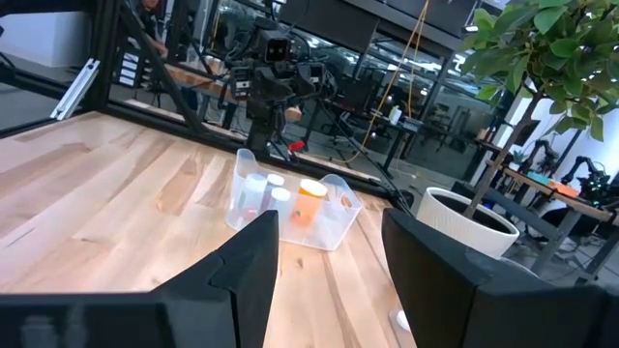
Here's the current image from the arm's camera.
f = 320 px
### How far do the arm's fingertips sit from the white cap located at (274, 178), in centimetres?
The distance separating the white cap located at (274, 178) from the fingertips is 39.0 cm.

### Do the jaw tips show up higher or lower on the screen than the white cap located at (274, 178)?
The jaw tips are lower in the photo.

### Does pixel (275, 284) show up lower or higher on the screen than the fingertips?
In the camera image, pixel (275, 284) appears lower than the fingertips.

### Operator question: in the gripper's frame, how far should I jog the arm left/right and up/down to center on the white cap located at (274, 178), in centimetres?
The in-plane displacement from the gripper axis to the white cap located at (274, 178) amounts to 6.5 cm to the left and 12.3 cm down.

